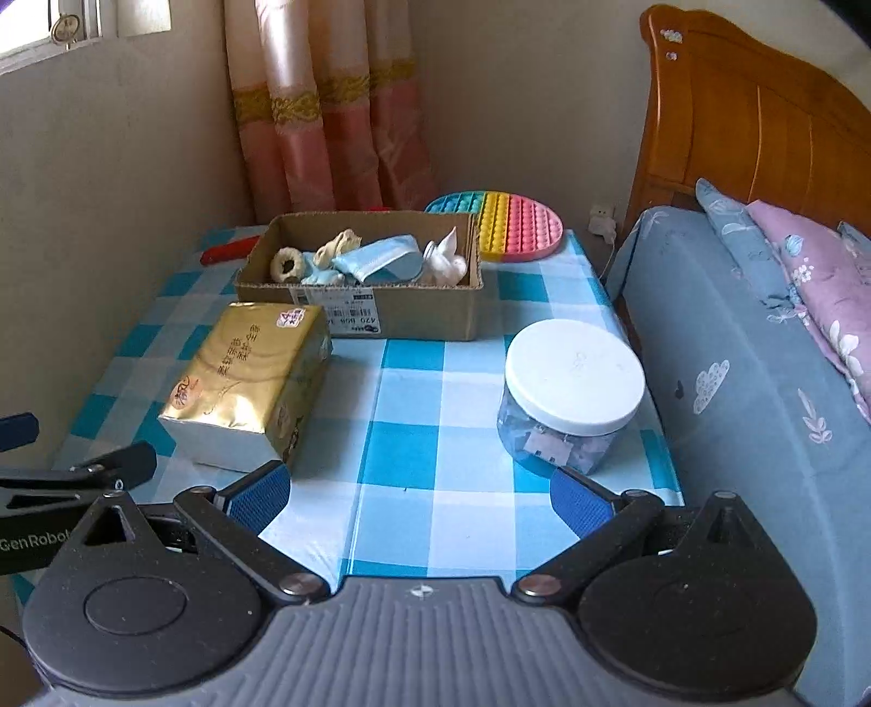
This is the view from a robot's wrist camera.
Question: Splitting the image down the middle, would the right piece hold less or more of the gold tissue pack than the left piece?
(A) less (B) more
Answer: (A)

Question: Suppose the gold tissue pack gets bumped rightward in the photo. Does that move it toward the centre?
(A) no (B) yes
Answer: (B)

